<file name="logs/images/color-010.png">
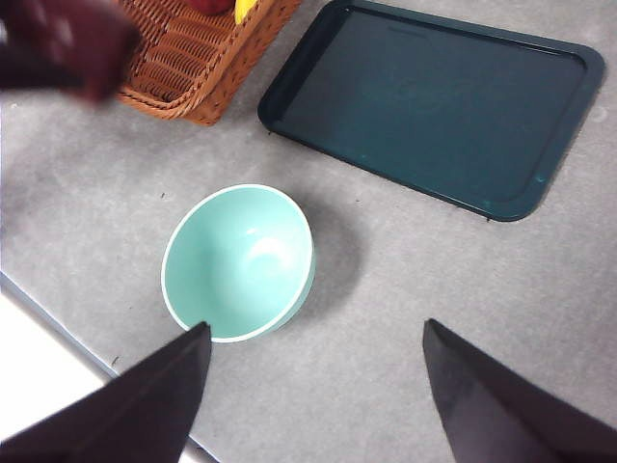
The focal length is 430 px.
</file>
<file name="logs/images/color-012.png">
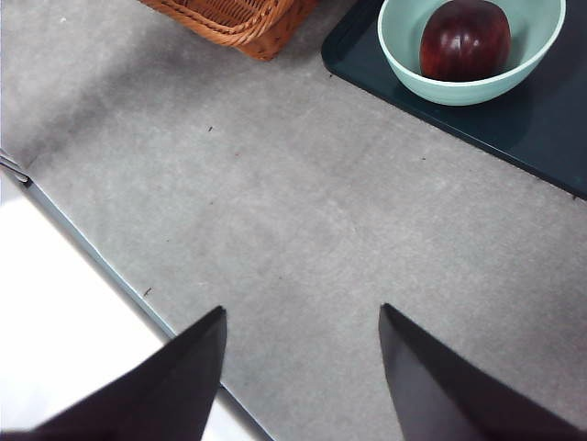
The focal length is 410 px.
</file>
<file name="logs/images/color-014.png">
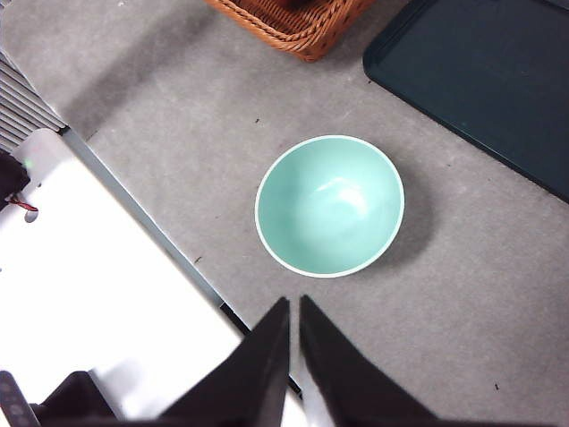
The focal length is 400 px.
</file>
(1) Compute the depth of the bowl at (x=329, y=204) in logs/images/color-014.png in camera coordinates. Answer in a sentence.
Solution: The camera's distance to the bowl at (x=329, y=204) in logs/images/color-014.png comes out to 376 mm.
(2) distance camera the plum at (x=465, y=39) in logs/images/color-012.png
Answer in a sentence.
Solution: The estimated depth of the plum at (x=465, y=39) in logs/images/color-012.png from the camera is 276 mm.
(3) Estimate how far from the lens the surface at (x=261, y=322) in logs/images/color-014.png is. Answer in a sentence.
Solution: Relative to the camera, the surface at (x=261, y=322) in logs/images/color-014.png sits at a depth of 103 mm.
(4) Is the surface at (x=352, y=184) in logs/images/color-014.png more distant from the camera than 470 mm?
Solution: Nope.
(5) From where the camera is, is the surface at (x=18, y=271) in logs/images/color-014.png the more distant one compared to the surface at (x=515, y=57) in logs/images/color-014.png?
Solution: Yep.
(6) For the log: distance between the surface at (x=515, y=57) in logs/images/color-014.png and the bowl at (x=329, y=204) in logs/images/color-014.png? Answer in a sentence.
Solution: The vector from the surface at (x=515, y=57) in logs/images/color-014.png to the bowl at (x=329, y=204) in logs/images/color-014.png has a length of 215 mm.
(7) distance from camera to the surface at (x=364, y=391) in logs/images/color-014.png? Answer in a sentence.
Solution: From where the picture was taken, the surface at (x=364, y=391) in logs/images/color-014.png is about 73 mm away.
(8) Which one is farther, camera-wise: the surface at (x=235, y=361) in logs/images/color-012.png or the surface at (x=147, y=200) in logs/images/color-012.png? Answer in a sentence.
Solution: Comparing the surface at (x=235, y=361) in logs/images/color-012.png with the surface at (x=147, y=200) in logs/images/color-012.png, the object at greater depth is the surface at (x=147, y=200) in logs/images/color-012.png.
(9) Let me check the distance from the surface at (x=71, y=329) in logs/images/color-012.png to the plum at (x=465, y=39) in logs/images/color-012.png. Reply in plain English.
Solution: Straight-line distance, the surface at (x=71, y=329) in logs/images/color-012.png to the plum at (x=465, y=39) in logs/images/color-012.png: 383 mm.
